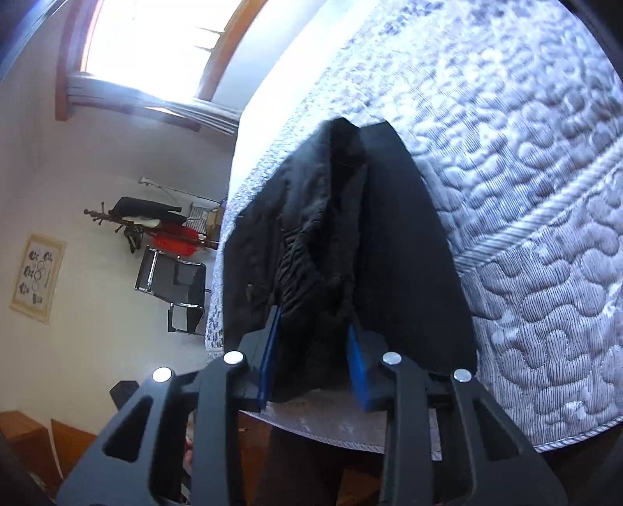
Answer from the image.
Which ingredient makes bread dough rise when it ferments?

Yeast

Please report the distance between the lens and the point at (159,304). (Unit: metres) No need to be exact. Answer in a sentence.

From the viewpoint of this photo, the point at (159,304) is 2.05 m away.

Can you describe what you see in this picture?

A two-fingered gripper is reaching toward a dark garment on a light quilted bedspread, with a window, a framed picture and a chair in the background.

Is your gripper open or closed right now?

It is open.

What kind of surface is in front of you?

It is a bed with a light, quilted cover.

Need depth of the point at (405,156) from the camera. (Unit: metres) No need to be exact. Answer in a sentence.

By my estimate, the point at (405,156) is 0.17 m from the camera.

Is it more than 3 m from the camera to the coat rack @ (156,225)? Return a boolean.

false

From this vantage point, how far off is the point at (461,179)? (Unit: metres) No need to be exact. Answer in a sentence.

In camera coordinates, the point at (461,179) has a depth of 0.16 m.

